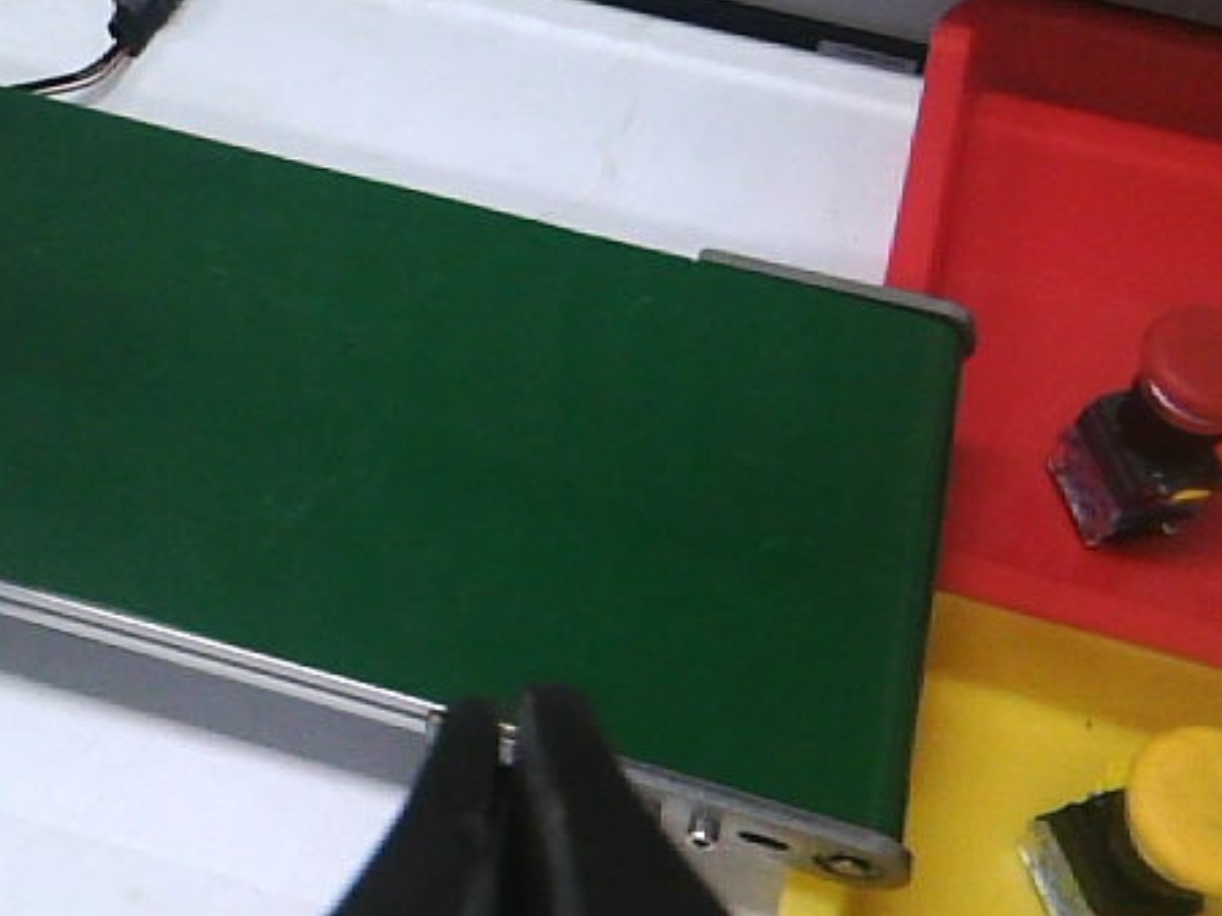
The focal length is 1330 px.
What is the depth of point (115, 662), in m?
0.379
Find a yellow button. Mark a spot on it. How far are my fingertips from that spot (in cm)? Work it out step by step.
Where the fingertips would meet: pixel (540, 801), depth ≈ 11.7 cm
Yellow button: pixel (1215, 817), depth ≈ 29.0 cm
Forward = object depth - fingertip depth = 29.0 - 11.7 = 17.3 cm
Right of the fingertips ≈ 15.0 cm
Down from the fingertips ≈ 5.0 cm
Distance = √(forward² + right² + down²) = √(17.3² + 15.0² + 5.0²) = 23.4 cm
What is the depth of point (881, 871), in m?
0.297
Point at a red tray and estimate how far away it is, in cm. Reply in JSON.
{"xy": [1120, 166], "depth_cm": 49.1}
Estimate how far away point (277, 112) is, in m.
0.498
